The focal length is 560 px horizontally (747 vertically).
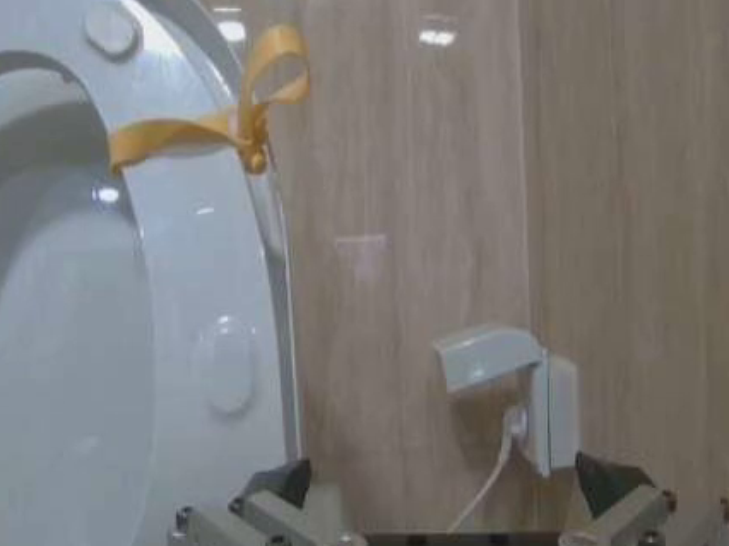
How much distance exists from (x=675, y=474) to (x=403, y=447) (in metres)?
0.356

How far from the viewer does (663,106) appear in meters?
0.418

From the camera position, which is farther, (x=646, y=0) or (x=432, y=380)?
(x=432, y=380)

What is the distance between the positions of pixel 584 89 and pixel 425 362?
316 mm

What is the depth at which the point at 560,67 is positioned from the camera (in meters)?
0.617

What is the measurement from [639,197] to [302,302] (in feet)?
1.379

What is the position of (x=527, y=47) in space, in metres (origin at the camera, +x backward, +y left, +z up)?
(-0.723, -0.217, 0.224)

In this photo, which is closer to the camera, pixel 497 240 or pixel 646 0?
pixel 646 0

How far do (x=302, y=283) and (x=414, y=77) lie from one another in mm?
254

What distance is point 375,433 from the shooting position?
70.7cm

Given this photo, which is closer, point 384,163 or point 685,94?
point 685,94

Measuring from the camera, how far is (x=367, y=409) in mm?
709

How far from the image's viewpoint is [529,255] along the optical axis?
2.387ft

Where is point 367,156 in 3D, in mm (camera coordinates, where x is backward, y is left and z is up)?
(-737, -5, 114)

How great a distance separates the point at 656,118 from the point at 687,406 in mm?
174

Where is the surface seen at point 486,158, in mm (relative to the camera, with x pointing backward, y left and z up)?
(-739, -166, 116)

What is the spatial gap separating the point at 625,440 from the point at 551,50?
35.2 cm

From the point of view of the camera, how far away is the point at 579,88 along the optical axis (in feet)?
1.876

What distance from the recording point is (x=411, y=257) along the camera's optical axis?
0.727 m

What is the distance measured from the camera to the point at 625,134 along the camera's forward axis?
0.476m

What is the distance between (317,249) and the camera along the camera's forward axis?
28.55 inches
